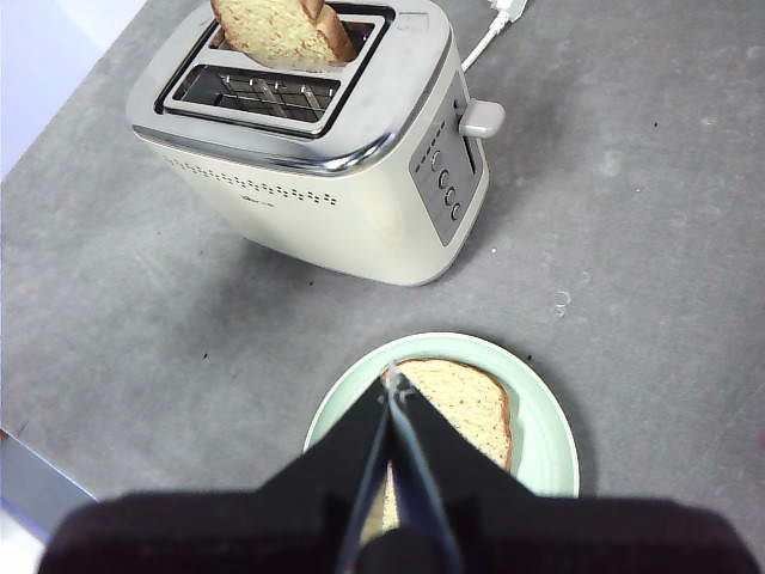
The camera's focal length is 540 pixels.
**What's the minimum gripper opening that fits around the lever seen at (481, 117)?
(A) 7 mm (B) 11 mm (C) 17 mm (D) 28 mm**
(D)

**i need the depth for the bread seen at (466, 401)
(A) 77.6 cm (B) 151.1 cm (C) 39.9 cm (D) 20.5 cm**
(C)

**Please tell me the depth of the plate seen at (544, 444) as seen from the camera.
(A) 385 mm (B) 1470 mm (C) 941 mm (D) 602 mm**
(A)

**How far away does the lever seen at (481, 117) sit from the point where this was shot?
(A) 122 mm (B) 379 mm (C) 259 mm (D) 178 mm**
(B)

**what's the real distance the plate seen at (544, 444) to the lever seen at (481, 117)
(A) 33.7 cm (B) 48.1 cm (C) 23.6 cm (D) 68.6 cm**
(C)

